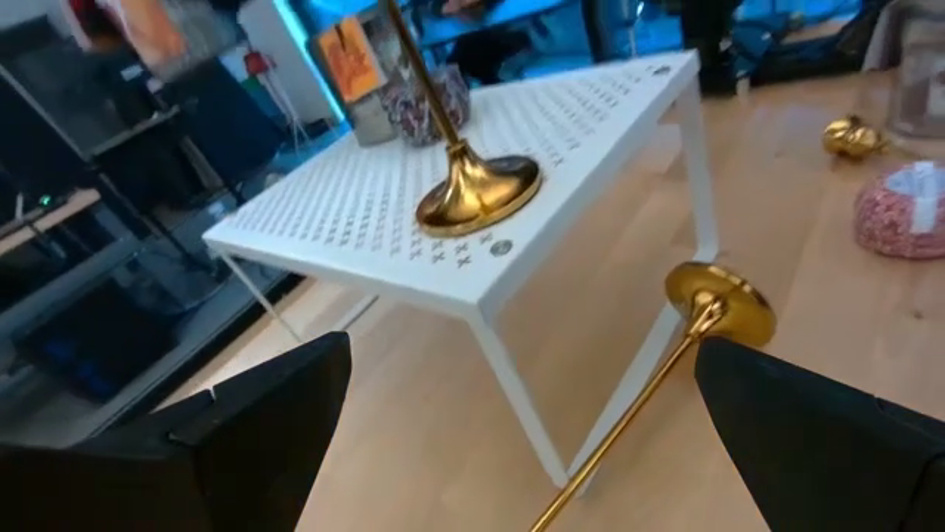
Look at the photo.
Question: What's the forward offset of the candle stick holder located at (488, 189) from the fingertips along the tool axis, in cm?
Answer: 13.0 centimetres more.

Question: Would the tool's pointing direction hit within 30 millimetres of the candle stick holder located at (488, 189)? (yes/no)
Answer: Yes

